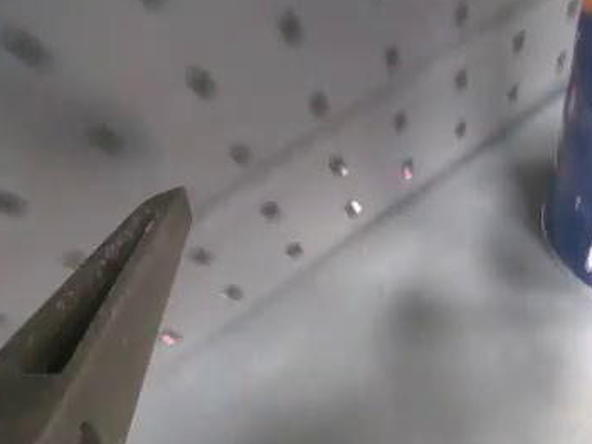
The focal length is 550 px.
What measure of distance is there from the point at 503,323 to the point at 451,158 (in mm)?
66

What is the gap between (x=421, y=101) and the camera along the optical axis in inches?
6.74

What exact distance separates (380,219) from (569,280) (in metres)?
0.067

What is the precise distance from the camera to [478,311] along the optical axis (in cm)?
17.2

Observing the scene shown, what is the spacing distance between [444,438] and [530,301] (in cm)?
5.2

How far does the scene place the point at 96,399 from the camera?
0.087 meters

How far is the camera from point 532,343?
0.533 feet

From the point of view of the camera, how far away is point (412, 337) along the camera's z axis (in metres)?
0.173

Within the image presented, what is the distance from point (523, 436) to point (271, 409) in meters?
0.076

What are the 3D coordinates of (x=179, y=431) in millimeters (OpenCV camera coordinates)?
(-36, 66, 174)

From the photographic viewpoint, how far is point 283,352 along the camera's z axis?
18.0 cm

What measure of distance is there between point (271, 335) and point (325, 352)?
0.020m

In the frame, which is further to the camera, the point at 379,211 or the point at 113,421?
the point at 379,211

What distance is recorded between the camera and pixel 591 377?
15.3 centimetres

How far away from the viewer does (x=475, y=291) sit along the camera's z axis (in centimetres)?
17.6

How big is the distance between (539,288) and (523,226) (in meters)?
0.024

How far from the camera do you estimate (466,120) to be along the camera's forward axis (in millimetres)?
189

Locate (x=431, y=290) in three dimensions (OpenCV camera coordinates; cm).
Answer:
(4.6, 2.3, 18.0)

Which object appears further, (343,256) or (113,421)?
(343,256)

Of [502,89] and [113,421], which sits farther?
[502,89]

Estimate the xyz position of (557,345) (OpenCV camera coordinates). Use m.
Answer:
(0.081, 0.038, 0.160)
